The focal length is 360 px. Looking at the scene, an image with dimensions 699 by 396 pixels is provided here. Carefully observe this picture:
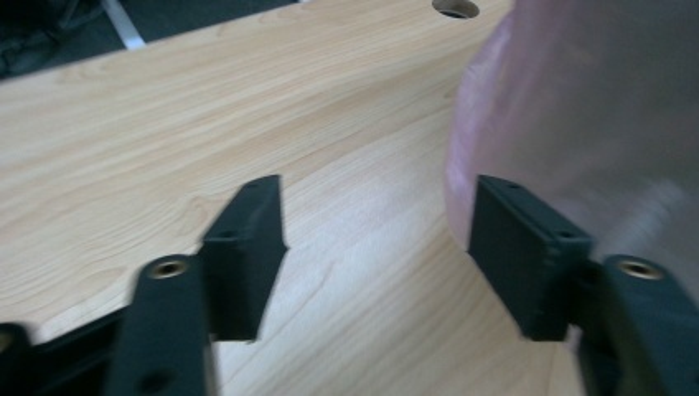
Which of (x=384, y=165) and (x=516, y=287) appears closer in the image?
(x=516, y=287)

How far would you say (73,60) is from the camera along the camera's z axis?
4.215ft

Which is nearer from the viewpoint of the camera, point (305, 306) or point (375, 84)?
point (305, 306)

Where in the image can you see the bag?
(576, 124)

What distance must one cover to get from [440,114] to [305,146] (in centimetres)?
10.3

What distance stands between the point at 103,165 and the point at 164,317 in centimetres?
19.8

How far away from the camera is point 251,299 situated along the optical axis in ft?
0.250

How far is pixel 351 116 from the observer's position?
253 mm

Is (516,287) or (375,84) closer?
(516,287)

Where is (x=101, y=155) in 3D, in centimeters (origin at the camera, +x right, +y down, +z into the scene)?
(-15.1, -2.6, 21.5)

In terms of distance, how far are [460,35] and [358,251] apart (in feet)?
0.837

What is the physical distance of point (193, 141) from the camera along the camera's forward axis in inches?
8.97

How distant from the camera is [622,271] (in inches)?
2.65

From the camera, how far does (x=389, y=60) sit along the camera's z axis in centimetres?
30.1

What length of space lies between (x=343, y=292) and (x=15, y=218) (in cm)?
17.6

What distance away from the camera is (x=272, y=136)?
9.28 inches

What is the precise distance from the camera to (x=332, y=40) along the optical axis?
31.3 cm

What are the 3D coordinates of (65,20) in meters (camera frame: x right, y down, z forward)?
(-1.129, -0.705, 1.409)
